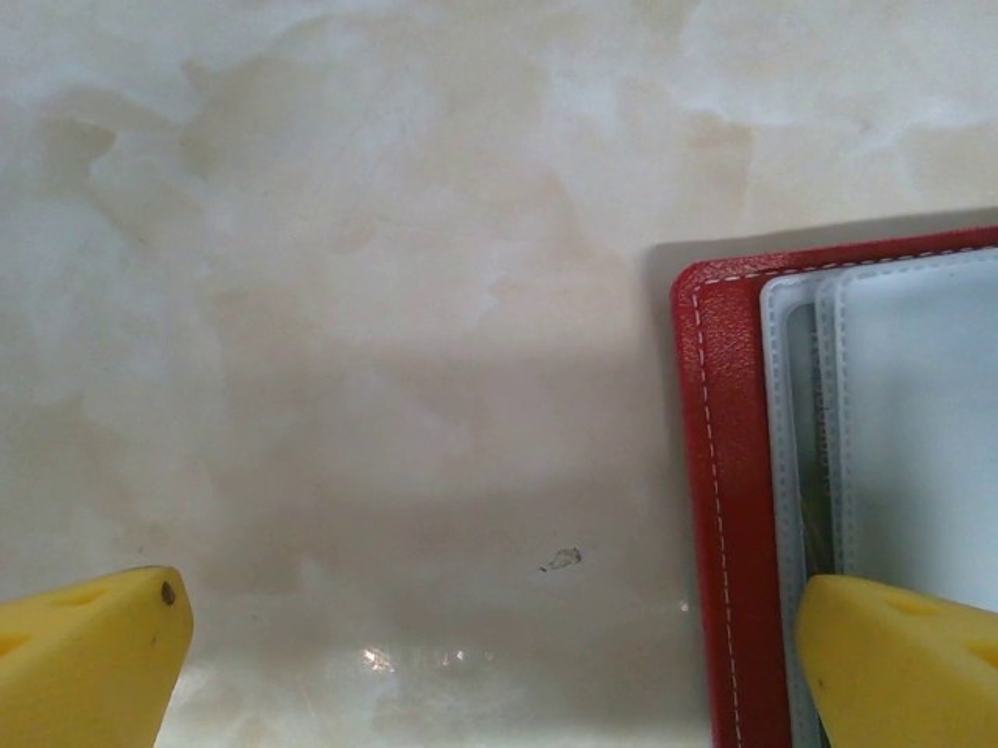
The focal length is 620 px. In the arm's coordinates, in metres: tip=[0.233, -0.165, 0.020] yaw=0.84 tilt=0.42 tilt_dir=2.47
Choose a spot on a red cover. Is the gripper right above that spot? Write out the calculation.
Red cover: at (714, 296)
Where the gripper would land: (495, 577)
Offset right in the picture ~ 0.034 m
Offset up in the picture ~ 0.047 m
Picture right, in the arm's axes = (cos(yaw), sin(yaw)) = (cos(0.84), sin(0.84)) = (0.667, 0.745)
Picture up, in the arm's axes = (-sin(yaw), cos(yaw)) = (-0.745, 0.667)
Move = offset right * picture right + offset up * picture up = 0.034 * (0.667, 0.745) + 0.047 * (-0.745, 0.667) = (-0.012, 0.057) m
Target = tip + move = (0.233, -0.165) + (-0.012, 0.057) = (0.221, -0.108) m
Distance to move = sqrt((-0.012)**2 + 0.057**2) = 0.058 m
Lined up (within 0.02 m)? 0.058 >= 0.02, so no
